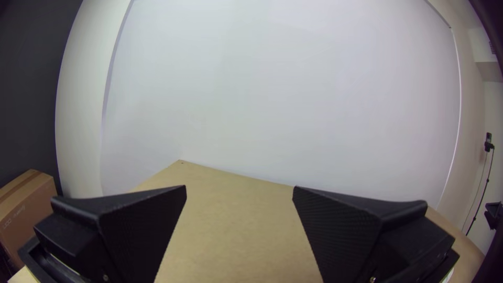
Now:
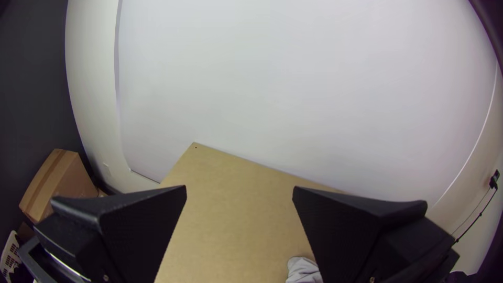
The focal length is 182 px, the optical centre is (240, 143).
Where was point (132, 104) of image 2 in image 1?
[117, 120]
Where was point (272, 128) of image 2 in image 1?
[263, 132]
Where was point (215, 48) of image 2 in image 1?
[205, 57]
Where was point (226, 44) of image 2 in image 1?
[216, 54]
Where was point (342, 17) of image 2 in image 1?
[312, 25]
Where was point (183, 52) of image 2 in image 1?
[176, 62]
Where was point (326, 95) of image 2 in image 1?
[310, 92]
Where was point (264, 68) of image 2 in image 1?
[251, 72]
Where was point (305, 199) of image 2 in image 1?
on the gripper
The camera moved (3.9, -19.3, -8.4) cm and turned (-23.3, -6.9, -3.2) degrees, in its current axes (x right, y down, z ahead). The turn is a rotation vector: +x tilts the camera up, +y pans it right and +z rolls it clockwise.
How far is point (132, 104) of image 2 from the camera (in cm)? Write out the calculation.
In image 1: (117, 120)
Lens distortion: too large to triangulate
Depth ~ 63.6 cm
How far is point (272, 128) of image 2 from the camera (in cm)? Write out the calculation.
In image 1: (263, 132)
Lens distortion: small
Corrected for the turn = (263, 132) rotated by (23.3, 6.9, 3.2) degrees = (293, 52)
Shift in y = 52 - 128 = -76 px
Pixels from centre = 52 - 143 = -91 px
Depth = (focal length * move down - pixels from centre * move ahead) / shift = (182 * (-19.3) - (-91) * (-8.4)) / (-76) = (-3512.6 - 764.4) / (-76) = -4277 / (-76) = 56.3 cm
